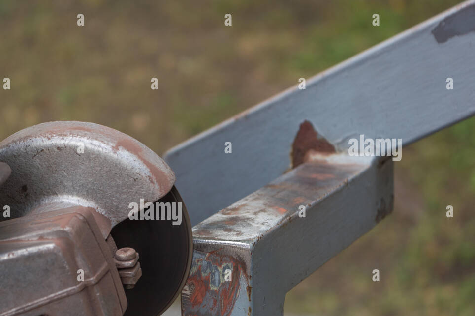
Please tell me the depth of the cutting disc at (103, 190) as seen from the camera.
57.4 cm
